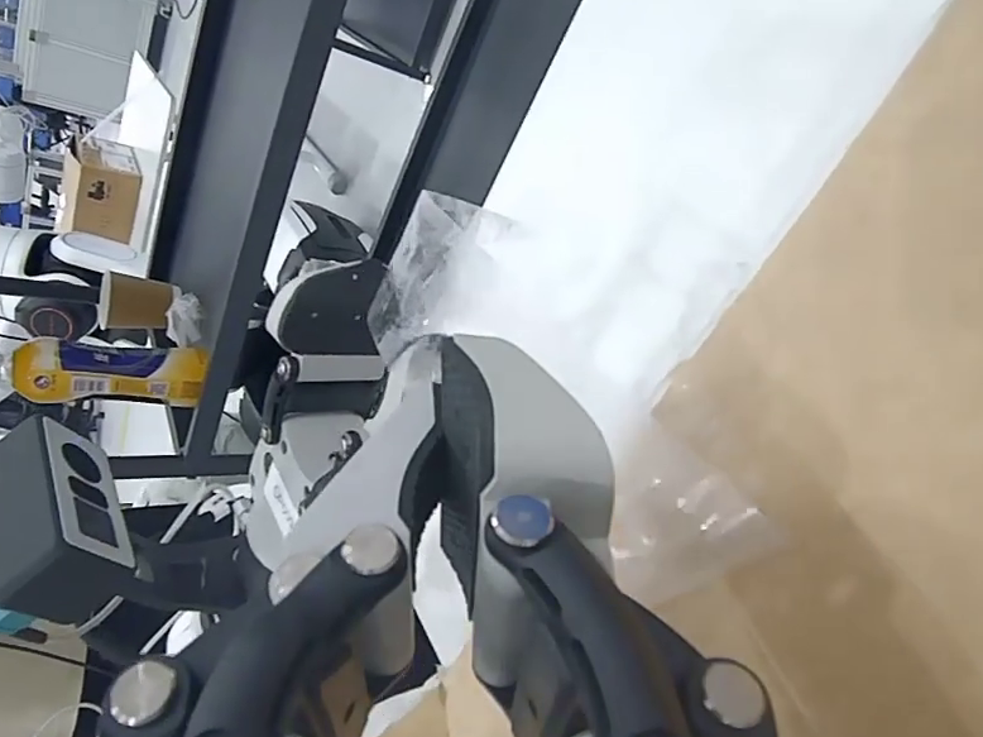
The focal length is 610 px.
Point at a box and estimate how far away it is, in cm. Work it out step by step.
Location: (99, 172)
Endpoints: (62, 181), (139, 196)
Size in the image = sqrt((139 - 62)^2 + (196 - 181)^2) = 78 px
Actual size ≈ 17.3 cm
Distance from the camera = focal length * actual size / size in the image = 610 * 17.3 / 78 = 135.3 cm
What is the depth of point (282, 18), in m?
0.522
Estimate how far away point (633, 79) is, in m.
0.377
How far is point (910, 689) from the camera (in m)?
0.095
